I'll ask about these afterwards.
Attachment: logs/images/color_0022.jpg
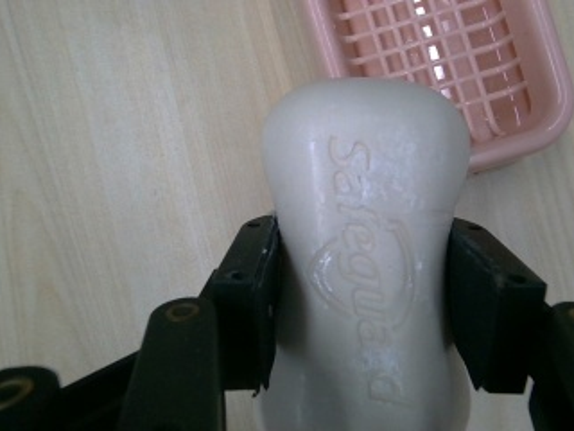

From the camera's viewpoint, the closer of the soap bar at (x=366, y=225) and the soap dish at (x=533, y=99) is the soap bar.
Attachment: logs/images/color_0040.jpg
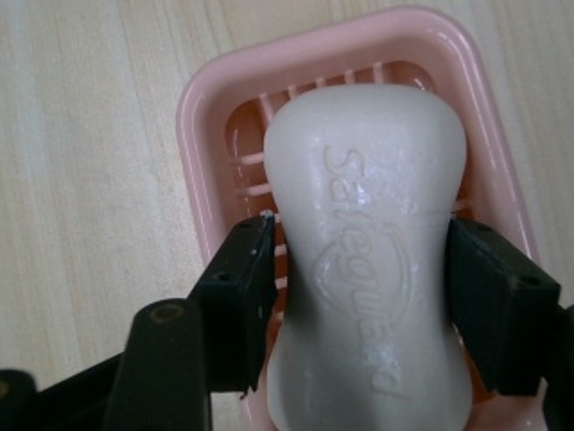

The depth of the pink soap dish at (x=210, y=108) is 10.8 centimeters.
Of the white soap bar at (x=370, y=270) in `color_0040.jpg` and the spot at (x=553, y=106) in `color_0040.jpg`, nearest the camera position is the white soap bar at (x=370, y=270) in `color_0040.jpg`.
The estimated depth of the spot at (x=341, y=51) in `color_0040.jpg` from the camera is 10.3 centimeters.
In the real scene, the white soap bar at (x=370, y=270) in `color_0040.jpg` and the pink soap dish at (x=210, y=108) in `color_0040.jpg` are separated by 6.3 centimeters, point to point.
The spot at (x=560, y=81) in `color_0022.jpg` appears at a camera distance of 13.1 centimeters.
